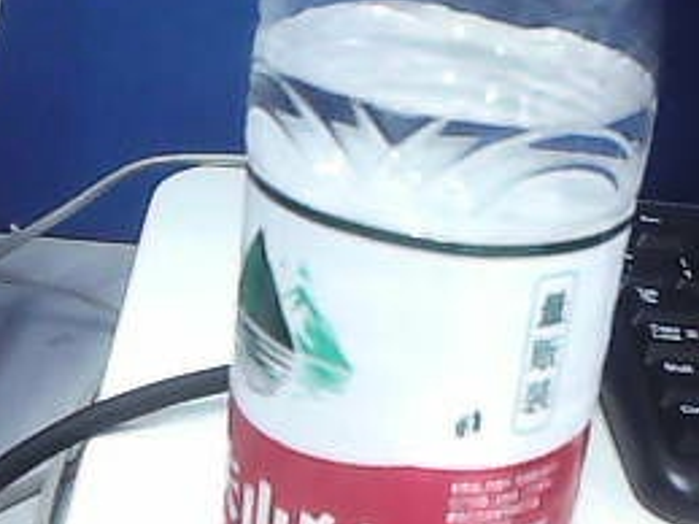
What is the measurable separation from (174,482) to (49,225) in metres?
0.242

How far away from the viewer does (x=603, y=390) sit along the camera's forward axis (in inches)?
14.75

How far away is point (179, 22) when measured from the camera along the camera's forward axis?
0.520m

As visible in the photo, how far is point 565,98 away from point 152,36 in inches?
14.94

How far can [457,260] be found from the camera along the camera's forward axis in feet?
0.565

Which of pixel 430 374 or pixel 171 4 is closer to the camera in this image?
pixel 430 374

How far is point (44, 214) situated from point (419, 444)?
40.8 cm

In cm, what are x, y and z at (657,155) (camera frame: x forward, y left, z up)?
(55.3, -14.0, 4.9)

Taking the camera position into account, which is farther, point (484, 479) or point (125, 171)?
point (125, 171)

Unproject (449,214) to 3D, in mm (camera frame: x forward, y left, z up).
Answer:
(170, -14, 7)

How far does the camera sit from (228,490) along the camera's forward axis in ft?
0.691

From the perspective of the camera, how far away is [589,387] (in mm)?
194

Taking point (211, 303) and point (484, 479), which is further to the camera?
point (211, 303)

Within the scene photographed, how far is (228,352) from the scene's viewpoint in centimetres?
38.0

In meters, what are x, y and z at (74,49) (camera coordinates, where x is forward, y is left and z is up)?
(0.526, 0.118, 0.091)

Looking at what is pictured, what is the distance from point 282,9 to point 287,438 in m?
0.066

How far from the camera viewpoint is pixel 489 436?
0.606 feet

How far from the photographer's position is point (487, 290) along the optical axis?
0.174 meters

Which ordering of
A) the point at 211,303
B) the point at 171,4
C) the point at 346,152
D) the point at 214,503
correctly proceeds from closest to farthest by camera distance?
the point at 346,152
the point at 214,503
the point at 211,303
the point at 171,4

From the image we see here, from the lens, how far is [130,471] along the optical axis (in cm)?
32.3

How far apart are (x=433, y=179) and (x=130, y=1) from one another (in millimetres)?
375

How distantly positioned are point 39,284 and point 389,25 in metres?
0.372

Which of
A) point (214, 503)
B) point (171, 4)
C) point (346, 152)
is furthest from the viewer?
point (171, 4)
